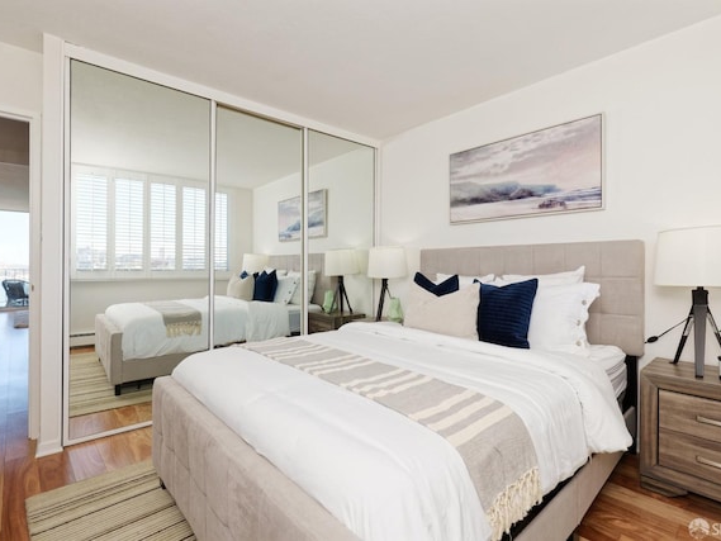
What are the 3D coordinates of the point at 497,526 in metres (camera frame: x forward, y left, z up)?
(1.04, -0.39, -0.73)

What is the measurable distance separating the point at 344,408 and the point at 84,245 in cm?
225

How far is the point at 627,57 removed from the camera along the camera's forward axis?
2.28 meters

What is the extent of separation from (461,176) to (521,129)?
59cm

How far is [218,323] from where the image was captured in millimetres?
2991

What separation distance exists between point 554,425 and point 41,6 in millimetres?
3183

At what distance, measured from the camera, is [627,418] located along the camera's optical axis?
2070 millimetres

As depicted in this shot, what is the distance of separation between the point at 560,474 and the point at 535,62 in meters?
2.44

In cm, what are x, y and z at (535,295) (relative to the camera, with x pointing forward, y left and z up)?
(219, -105, -15)

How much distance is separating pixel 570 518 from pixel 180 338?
265cm

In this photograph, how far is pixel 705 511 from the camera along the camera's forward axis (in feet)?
5.55

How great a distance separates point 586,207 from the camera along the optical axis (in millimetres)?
2457

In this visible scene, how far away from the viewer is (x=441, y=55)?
2374 millimetres

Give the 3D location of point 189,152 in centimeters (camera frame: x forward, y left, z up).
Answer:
(288, 132, 91)

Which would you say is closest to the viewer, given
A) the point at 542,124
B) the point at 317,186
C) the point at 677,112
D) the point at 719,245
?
the point at 719,245

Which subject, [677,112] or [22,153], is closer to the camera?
[677,112]

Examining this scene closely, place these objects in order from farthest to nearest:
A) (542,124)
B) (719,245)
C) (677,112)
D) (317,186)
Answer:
(317,186) → (542,124) → (677,112) → (719,245)

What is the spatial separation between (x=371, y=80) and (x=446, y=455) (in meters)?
2.58

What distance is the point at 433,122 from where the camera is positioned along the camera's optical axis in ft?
11.4

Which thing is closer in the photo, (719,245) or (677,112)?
(719,245)

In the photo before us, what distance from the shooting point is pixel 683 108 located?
2.08 meters

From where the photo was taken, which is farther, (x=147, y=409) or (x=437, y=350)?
(x=147, y=409)

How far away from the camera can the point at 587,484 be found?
1.55m
